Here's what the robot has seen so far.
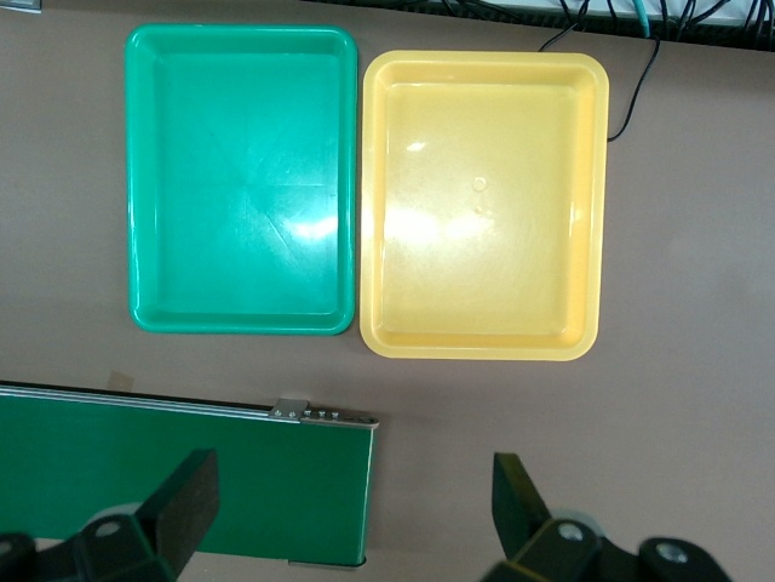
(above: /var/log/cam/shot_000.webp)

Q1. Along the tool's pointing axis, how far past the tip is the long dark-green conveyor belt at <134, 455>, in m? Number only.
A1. 0.31

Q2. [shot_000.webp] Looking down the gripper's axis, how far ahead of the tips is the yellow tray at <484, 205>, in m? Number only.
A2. 0.39

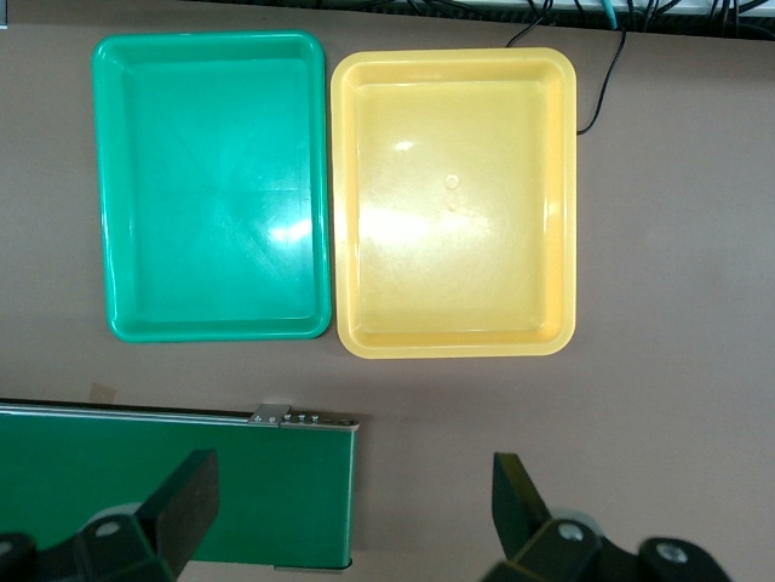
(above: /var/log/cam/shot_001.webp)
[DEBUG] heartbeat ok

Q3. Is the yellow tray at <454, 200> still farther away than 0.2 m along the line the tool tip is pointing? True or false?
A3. true

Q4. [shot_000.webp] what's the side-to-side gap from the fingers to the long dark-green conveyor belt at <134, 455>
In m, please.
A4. left: 0.26

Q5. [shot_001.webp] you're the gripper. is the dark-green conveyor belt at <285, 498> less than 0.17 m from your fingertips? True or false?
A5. false

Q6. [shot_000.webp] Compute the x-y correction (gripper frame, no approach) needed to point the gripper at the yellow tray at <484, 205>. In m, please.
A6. right: 0.12, then up: 0.12

